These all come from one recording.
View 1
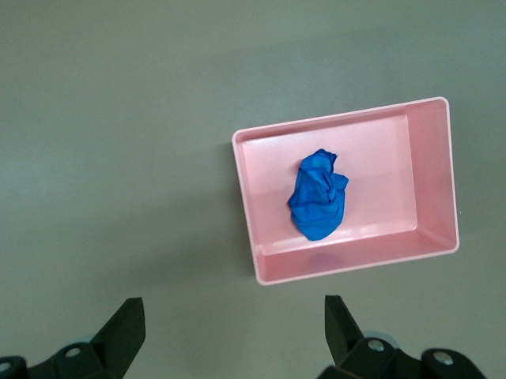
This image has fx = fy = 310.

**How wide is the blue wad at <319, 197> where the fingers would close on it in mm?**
About 90 millimetres.

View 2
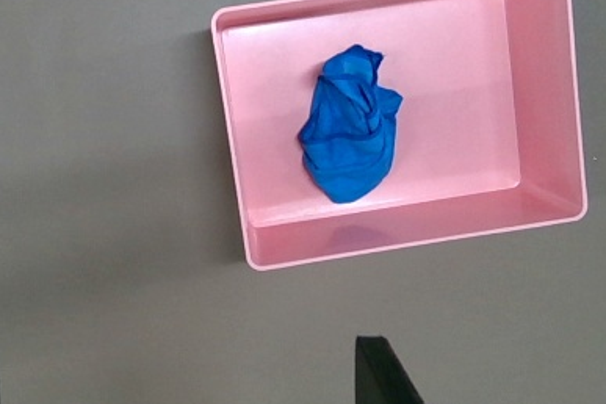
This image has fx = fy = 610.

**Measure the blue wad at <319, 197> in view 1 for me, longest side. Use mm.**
It's 159 millimetres long.

